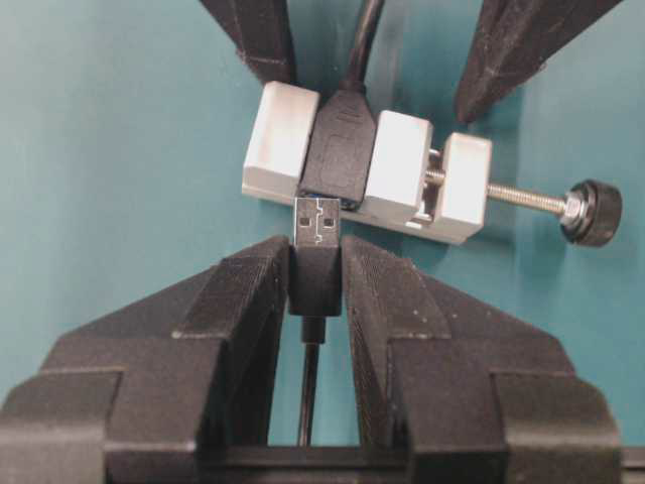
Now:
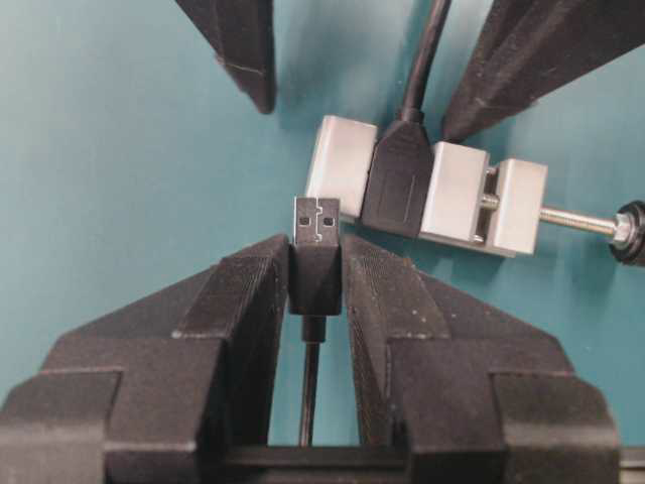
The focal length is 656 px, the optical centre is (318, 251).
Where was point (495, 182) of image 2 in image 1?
[442, 155]
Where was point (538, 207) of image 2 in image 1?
[485, 183]
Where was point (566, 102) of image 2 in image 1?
hidden
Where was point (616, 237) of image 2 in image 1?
[565, 214]
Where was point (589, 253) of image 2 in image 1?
[538, 231]
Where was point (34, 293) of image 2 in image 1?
out of view
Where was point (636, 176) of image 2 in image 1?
[589, 154]
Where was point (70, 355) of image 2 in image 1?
on the gripper
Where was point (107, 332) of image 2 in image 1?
on the gripper
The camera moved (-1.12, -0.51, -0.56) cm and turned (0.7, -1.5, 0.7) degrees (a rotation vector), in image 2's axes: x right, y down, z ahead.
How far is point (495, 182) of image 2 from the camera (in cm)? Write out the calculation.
In image 1: (442, 155)
Lens distortion: small
Corrected for the turn = (442, 155) rotated by (-0.7, 1.5, -0.7) degrees = (459, 161)
Parallax in x = 459 - 495 = -36 px
Pixels from centre = 459 - 318 = 141 px
Depth = (focal length × move right - pixels from centre × move ahead) / parallax = (656 × (-1.12) - 141 × (-0.56)) / (-36) = (-734.72 - (-78.96)) / (-36) = -655.76 / (-36) = 18.2 cm
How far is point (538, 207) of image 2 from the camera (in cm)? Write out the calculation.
In image 1: (485, 183)
Lens distortion: small
Corrected for the turn = (485, 183) rotated by (-0.7, 1.5, -0.7) degrees = (502, 188)
Parallax in x = 502 - 538 = -36 px
Pixels from centre = 502 - 318 = 184 px
Depth = (focal length × move right - pixels from centre × move ahead) / parallax = (656 × (-1.12) - 184 × (-0.56)) / (-36) = (-734.72 - (-103.04)) / (-36) = -631.68 / (-36) = 17.5 cm
